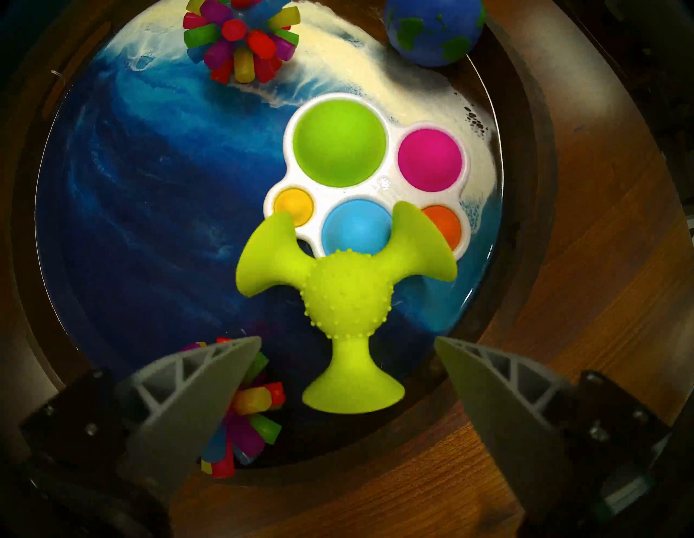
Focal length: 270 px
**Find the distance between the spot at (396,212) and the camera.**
about 136 mm

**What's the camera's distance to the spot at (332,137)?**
about 156 mm

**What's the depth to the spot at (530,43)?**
about 190 mm

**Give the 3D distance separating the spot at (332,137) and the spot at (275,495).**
about 266 mm

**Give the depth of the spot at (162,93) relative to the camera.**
about 171 mm

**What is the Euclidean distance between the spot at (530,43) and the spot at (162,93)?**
about 326 mm

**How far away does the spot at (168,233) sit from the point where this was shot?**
about 173 mm

